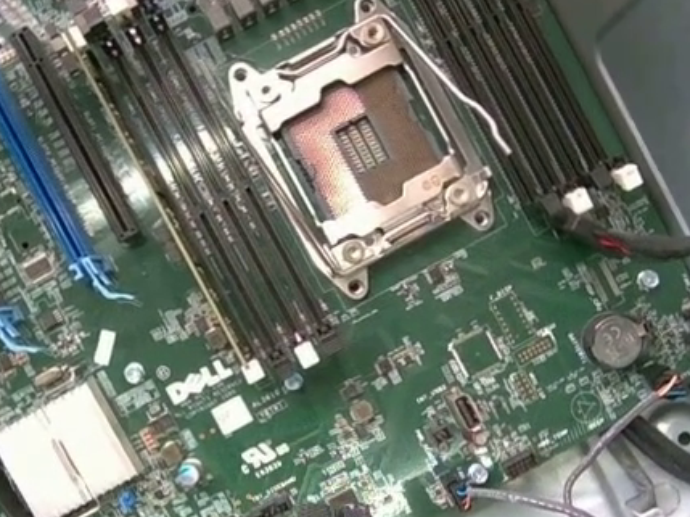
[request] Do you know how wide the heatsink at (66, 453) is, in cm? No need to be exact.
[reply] Around 5 cm.
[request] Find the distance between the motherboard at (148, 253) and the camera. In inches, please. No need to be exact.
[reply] Around 10 in.
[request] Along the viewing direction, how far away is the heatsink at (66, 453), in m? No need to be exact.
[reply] Around 0.24 m.
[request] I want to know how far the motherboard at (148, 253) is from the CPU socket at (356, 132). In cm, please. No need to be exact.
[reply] Around 9 cm.
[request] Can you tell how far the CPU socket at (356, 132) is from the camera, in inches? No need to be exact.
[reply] Around 10 in.
